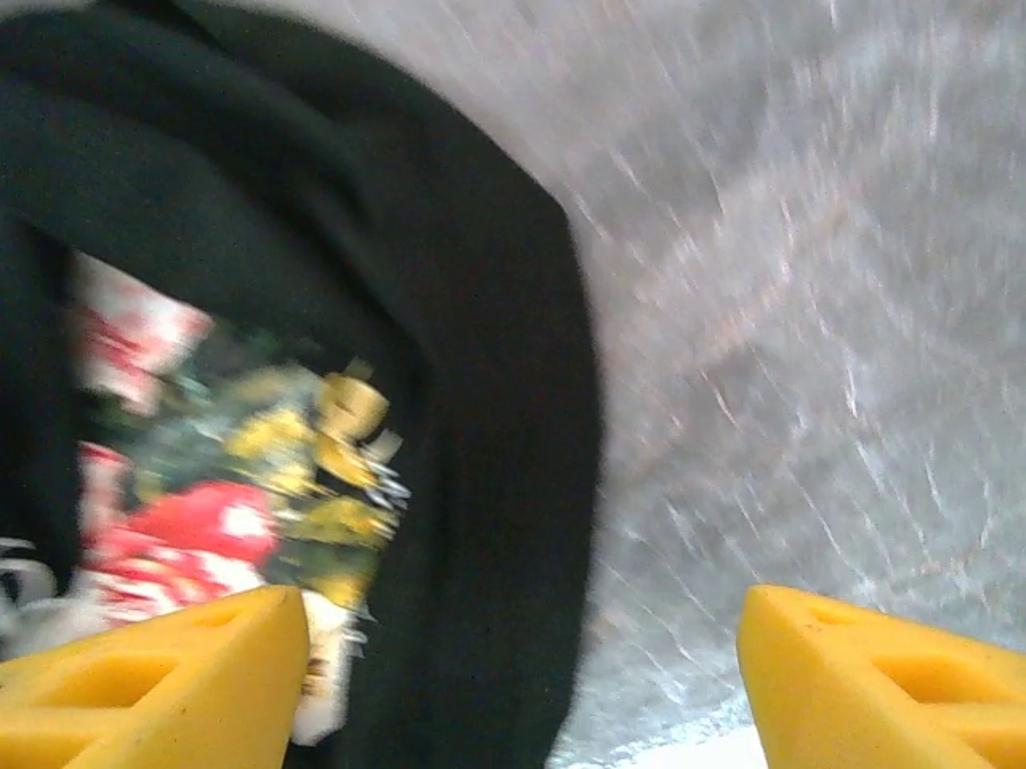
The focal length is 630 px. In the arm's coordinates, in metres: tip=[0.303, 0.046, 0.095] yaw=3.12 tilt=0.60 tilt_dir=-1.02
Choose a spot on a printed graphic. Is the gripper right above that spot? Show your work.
Printed graphic: pixel (236, 473)
Where the gripper would land: (621, 524)
Error right in the picture: about -0.117 m
Error up in the picture: about 0.010 m
Picture right, in the arm's axes = (cos(yaw), sin(yaw)) = (cos(3.12), sin(3.12)) = (-1.000, 0.022)
Picture up, in the arm's axes = (-sin(yaw), cos(yaw)) = (-0.022, -1.000)
Move = error right * picture right + error up * picture up = -0.117 * (-1.000, 0.022) + 0.010 * (-0.022, -1.000) = (0.117, -0.013) m
New position = tip + move = (0.303, 0.046) + (0.117, -0.013) = (0.420, 0.033) m
Length of the move = sqrt(0.117^2 + (-0.013)^2) = 0.118 m
Lined up (within 0.02 m)? 0.118 >= 0.02, so no
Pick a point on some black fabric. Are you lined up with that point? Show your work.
Black fabric: pixel (241, 159)
Where the gripper would land: (621, 524)
Error right in the picture: about -0.098 m
Error up in the picture: about 0.099 m
Picture right, in the arm's axes = (cos(yaw), sin(yaw)) = (cos(3.12), sin(3.12)) = (-1.000, 0.022)
Picture up, in the arm's axes = (-sin(yaw), cos(yaw)) = (-0.022, -1.000)
Move = error right * picture right + error up * picture up = -0.098 * (-1.000, 0.022) + 0.099 * (-0.022, -1.000) = (0.096, -0.101) m
New position = tip + move = (0.303, 0.046) + (0.096, -0.101) = (0.399, -0.055) m
Length of the move = sqrt(0.096^2 + (-0.101)^2) = 0.139 m
Lined up (within 0.02 m)? 0.139 >= 0.02, so no
